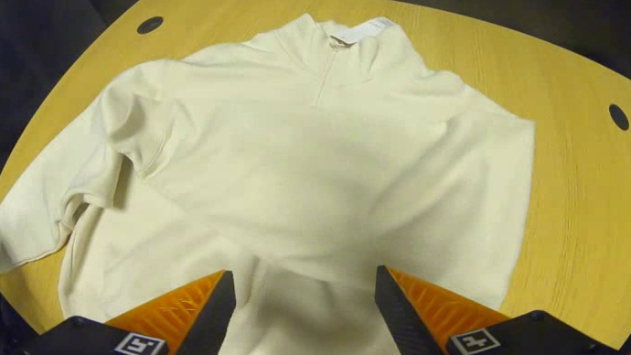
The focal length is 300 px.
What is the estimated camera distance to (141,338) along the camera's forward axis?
7.0cm

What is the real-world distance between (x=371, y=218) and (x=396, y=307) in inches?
5.34

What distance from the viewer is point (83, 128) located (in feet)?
1.08

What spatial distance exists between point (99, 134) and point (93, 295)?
0.725ft

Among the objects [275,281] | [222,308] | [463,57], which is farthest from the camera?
[463,57]

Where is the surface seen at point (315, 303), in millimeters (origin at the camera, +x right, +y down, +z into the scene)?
(1, 119, 223)

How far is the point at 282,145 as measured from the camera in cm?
28.9

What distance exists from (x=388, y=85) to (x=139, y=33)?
1.565 ft

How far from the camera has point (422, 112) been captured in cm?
29.7

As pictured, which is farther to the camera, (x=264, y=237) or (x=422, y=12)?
(x=422, y=12)

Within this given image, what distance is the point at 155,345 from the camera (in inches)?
2.70

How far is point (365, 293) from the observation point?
228 mm

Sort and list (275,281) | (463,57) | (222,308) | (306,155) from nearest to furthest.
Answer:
(222,308), (275,281), (306,155), (463,57)

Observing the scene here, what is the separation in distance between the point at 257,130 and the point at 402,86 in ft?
0.58

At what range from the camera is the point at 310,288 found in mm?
228

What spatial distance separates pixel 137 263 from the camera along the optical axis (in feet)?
0.76

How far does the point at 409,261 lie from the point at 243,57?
33.0cm

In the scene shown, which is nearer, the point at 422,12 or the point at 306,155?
the point at 306,155

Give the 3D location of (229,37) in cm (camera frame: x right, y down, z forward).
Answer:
(-13.4, -24.3, 38.8)

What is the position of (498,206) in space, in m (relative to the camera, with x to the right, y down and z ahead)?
(0.179, 0.038, 0.246)

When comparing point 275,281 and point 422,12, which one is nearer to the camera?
point 275,281

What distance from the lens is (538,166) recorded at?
10.65 inches

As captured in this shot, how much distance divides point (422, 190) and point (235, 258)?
0.589 feet
